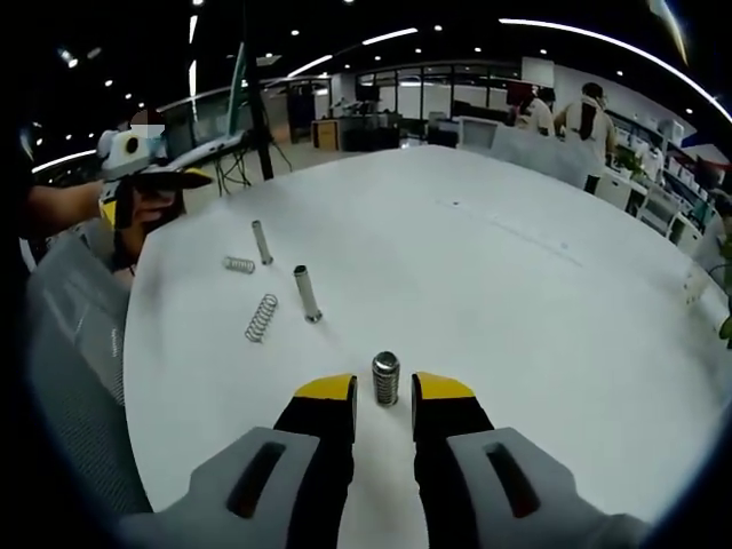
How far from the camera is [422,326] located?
21.1 cm

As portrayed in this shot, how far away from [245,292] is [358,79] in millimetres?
6900

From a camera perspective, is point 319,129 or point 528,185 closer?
point 528,185

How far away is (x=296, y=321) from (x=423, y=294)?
0.13 metres

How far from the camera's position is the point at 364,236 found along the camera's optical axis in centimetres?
34.0

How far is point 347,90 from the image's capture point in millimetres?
5086

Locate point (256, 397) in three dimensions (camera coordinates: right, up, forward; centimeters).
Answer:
(-9.3, -10.0, 15.4)

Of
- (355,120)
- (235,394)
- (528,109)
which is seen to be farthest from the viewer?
(355,120)

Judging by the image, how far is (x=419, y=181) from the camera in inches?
21.45

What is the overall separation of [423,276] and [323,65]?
6688 millimetres

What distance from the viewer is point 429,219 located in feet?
1.25

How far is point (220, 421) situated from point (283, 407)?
2.26 inches

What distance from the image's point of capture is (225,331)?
0.21 m

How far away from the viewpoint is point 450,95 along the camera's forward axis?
4.62m

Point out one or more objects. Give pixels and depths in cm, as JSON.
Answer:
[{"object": "spring-covered pin", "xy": [384, 378], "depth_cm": 12.7}]

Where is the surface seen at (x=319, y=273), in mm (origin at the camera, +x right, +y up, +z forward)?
(-65, -6, 276)

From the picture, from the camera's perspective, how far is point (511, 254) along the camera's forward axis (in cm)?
29.6

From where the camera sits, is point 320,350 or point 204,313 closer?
point 320,350
